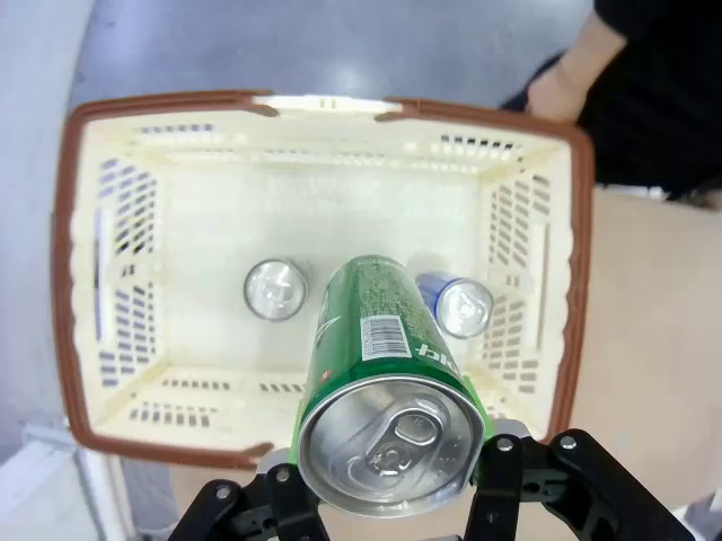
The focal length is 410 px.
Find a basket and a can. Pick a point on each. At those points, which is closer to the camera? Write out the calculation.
Basket: at (184, 188), depth ≈ 42.0 cm
Can: at (459, 303), depth ≈ 34.4 cm
Compare the depths: 34.4 < 42.0
Answer: can
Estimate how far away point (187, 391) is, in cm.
37.1
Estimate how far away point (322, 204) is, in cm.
44.3
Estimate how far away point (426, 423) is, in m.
0.113
